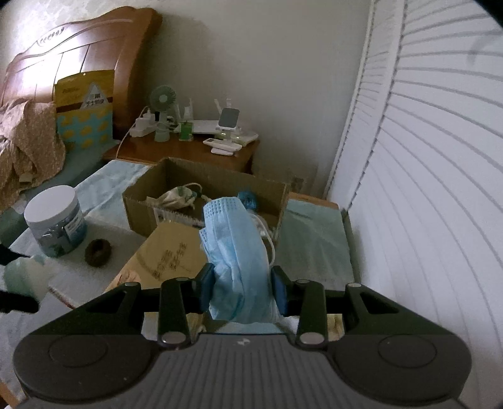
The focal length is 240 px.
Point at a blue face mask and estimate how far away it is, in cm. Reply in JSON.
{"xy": [233, 244], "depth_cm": 13.8}
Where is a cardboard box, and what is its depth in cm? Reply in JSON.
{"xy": [172, 172], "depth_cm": 40.9}
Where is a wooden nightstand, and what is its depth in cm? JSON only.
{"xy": [144, 149], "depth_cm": 73.5}
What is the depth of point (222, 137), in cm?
84.8
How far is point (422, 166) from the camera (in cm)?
21.4
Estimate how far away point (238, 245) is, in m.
0.14
